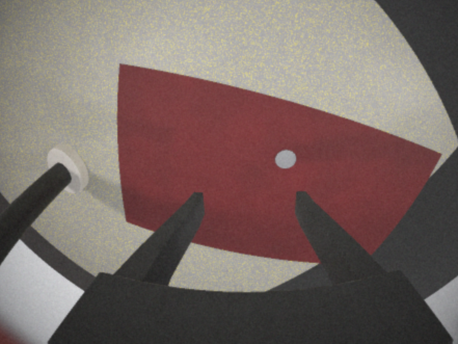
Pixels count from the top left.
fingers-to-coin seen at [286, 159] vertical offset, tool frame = Up 0.5 cm
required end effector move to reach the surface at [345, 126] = Right 11.5 cm; up 4.8 cm; forward 9.6 cm
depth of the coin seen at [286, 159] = 26.6 cm
